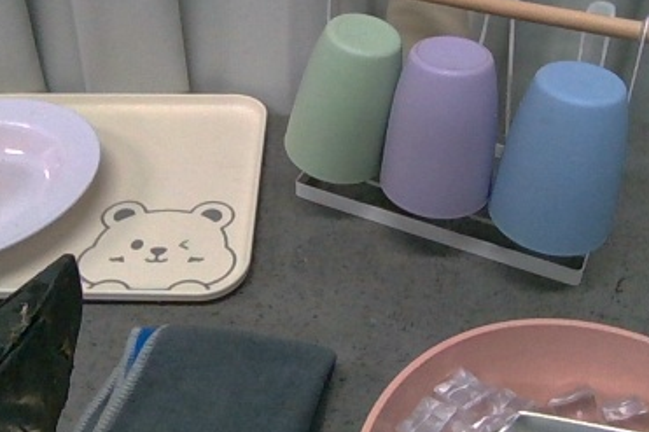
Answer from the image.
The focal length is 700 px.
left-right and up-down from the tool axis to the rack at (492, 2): right 5.0 inches, then down 4.1 inches
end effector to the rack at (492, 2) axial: 15.2 inches
